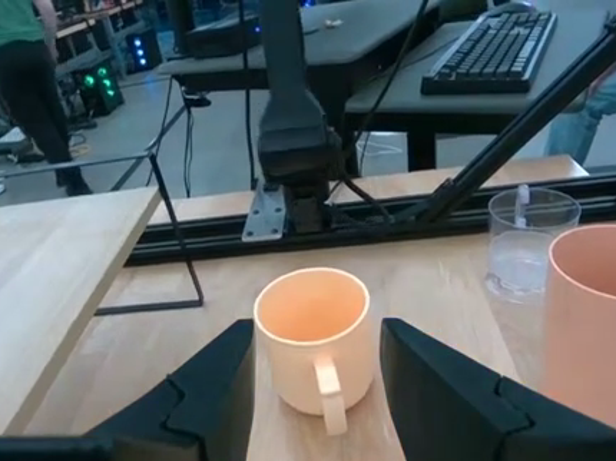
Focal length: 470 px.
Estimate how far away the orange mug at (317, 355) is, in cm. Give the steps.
Physical size ≈ 12.6 cm
Endpoints: (305, 270), (330, 434)
Size in pixels = √((330 - 305)² + (434 - 270)²) = 166 px
Distance = focal length × physical size / size in pixels = 470 × 12.6 / 166 = 35.7 cm
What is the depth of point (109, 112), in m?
4.69
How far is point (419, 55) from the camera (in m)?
0.93
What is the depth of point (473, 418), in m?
0.07
